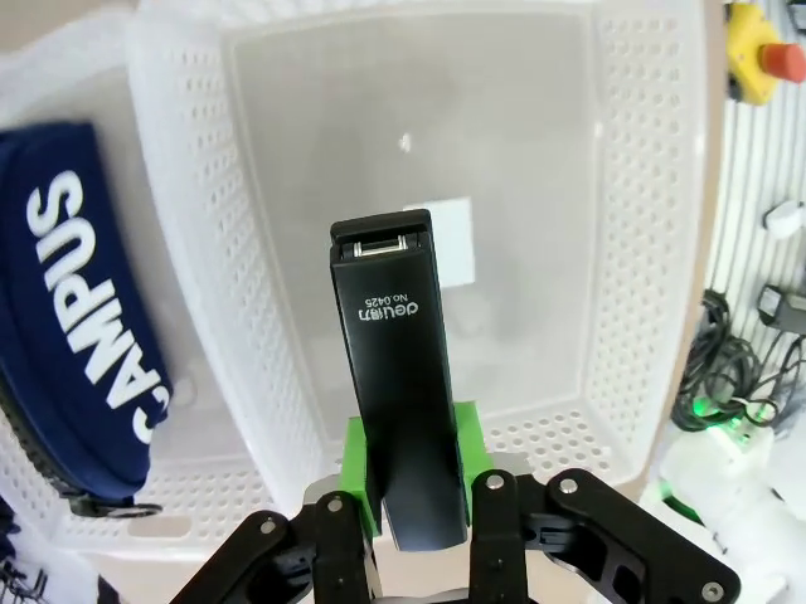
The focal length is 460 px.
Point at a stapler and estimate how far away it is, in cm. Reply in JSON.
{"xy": [402, 376], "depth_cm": 12.4}
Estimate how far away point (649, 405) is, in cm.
23.4
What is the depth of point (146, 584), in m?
0.380
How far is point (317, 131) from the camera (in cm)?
20.6
